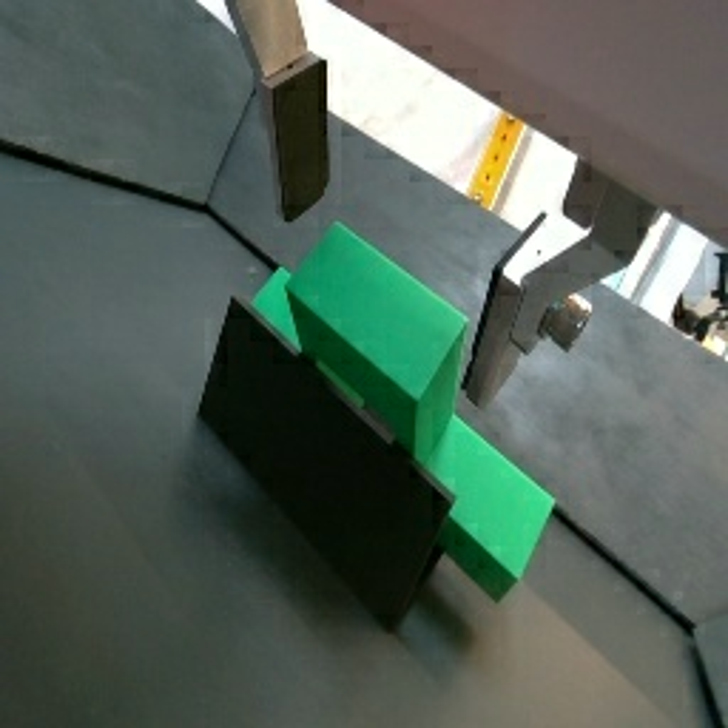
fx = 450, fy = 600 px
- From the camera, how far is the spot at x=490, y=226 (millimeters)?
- 482mm
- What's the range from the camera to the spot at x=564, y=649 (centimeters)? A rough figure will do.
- 22cm
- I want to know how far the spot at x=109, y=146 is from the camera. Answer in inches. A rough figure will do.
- 16in
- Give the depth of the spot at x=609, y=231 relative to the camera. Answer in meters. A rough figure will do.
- 0.09m
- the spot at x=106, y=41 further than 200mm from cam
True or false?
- True
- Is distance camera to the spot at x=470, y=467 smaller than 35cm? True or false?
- True
